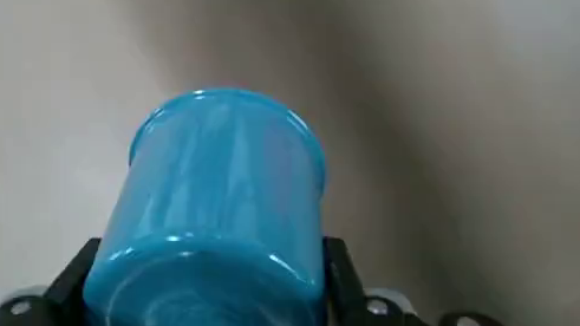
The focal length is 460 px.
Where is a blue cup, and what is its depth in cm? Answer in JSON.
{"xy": [204, 287], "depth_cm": 11.5}
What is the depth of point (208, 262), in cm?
11.2
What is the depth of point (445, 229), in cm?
52.0
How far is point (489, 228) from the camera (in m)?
0.527
